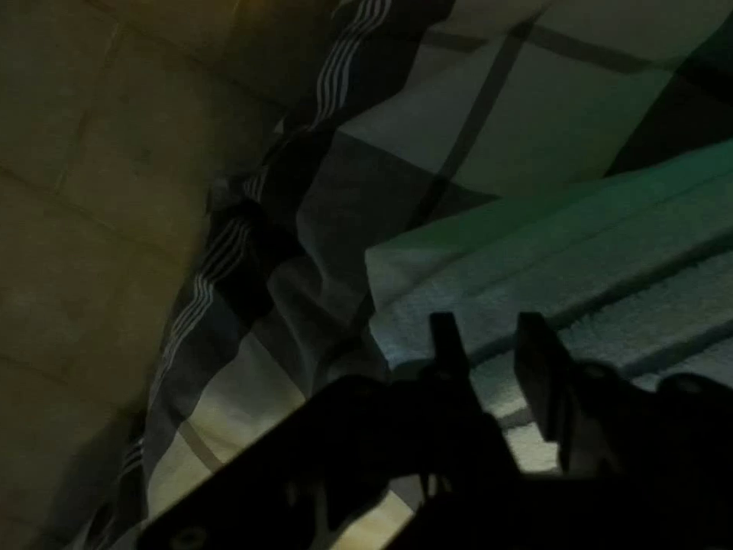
### distance camera the spot at (673, 262)
Answer in cm.
18.0 cm

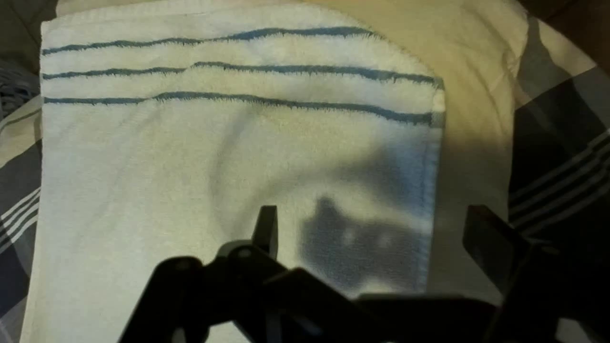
### distance camera the spot at (587, 70)
Answer in cm.
35.8 cm

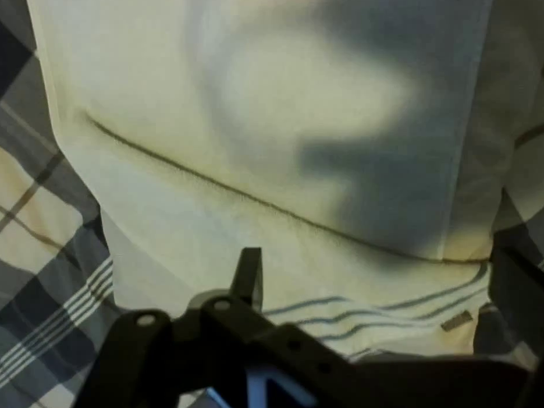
### distance camera the spot at (53, 351)
Answer in cm.
71.5 cm

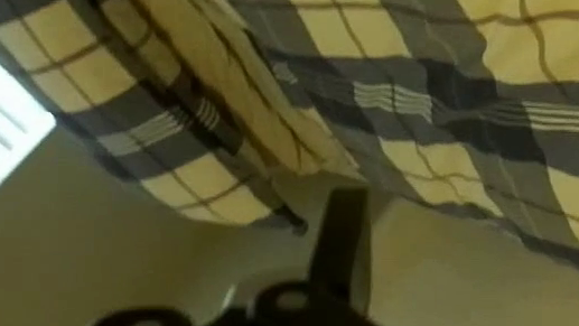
### distance camera the spot at (188, 184)
Answer in cm.
126.7 cm

